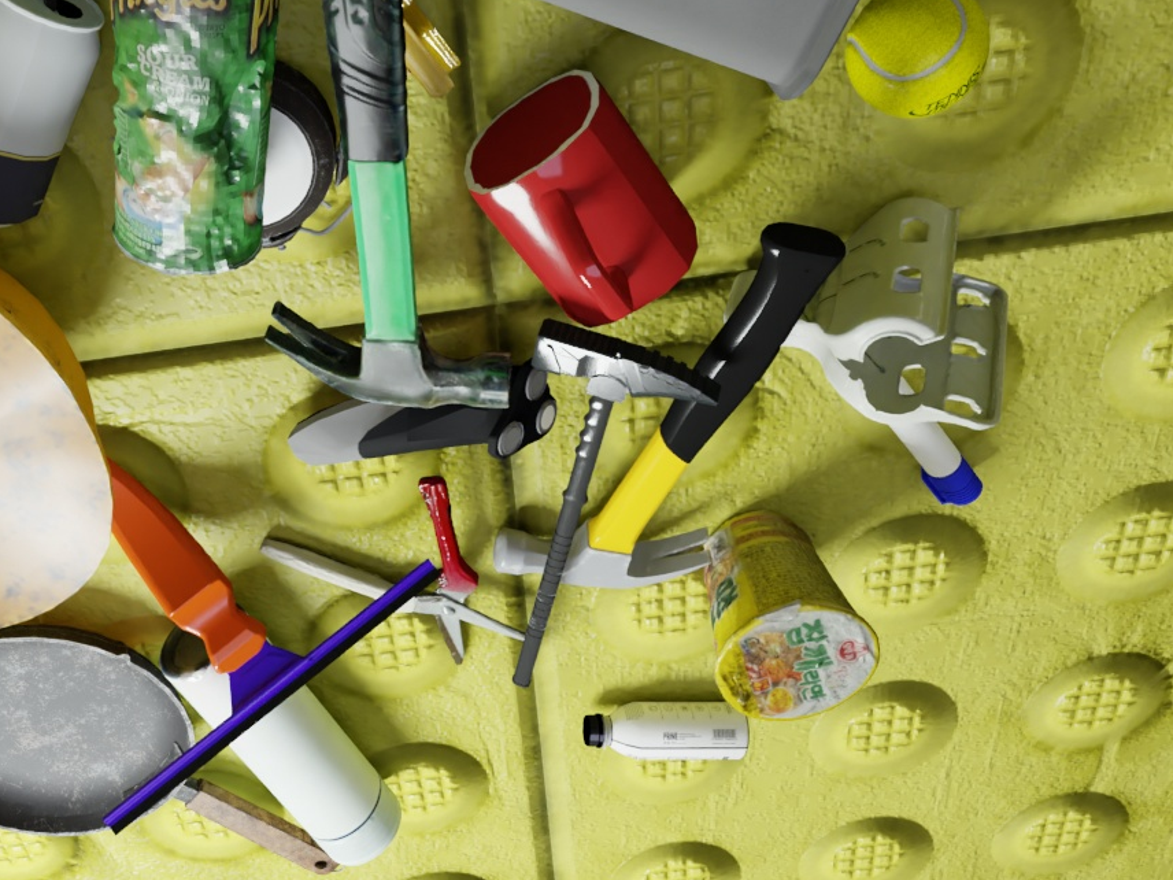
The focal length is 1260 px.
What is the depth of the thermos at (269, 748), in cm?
87.4
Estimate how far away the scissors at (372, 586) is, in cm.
81.4
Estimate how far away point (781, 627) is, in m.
0.743
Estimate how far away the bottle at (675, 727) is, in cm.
90.9
